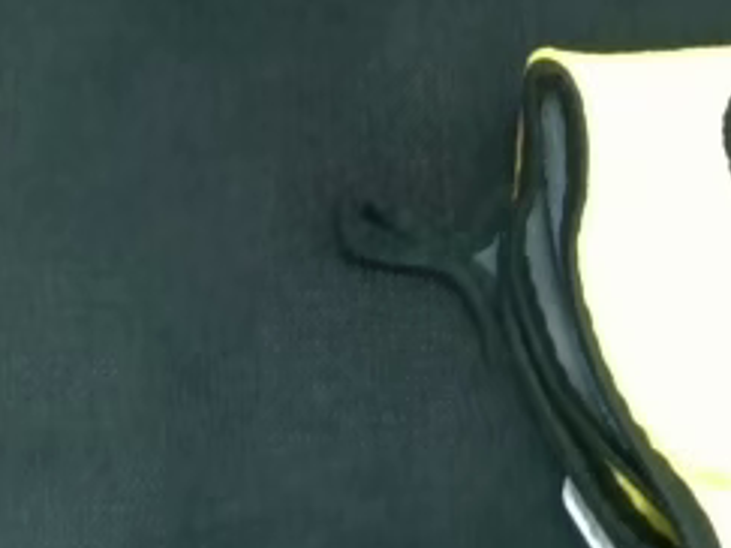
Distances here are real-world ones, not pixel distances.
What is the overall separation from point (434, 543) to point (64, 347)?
4.43 inches

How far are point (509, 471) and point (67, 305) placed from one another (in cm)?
13.0

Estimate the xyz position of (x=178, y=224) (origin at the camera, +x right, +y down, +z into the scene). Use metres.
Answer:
(-0.053, -0.014, 0.268)

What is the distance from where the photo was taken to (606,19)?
31.7 cm

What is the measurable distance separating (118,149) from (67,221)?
0.083 feet

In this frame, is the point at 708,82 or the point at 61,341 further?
the point at 708,82

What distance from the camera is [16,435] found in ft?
0.808

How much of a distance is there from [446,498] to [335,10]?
0.477 feet

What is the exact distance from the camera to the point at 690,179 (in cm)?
28.9

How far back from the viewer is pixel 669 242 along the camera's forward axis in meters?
0.284

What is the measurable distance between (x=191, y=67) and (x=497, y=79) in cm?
9.5

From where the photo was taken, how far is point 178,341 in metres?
0.262

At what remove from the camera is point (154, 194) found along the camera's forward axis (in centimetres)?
26.8

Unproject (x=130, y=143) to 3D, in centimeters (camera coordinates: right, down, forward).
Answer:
(-6.7, -3.7, 26.9)

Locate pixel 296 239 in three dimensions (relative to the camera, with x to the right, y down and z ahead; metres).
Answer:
(-0.020, -0.010, 0.277)

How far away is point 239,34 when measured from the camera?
0.283 metres

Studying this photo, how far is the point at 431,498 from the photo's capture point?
0.273 metres

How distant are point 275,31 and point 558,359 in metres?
0.124

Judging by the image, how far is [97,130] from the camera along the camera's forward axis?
0.266m
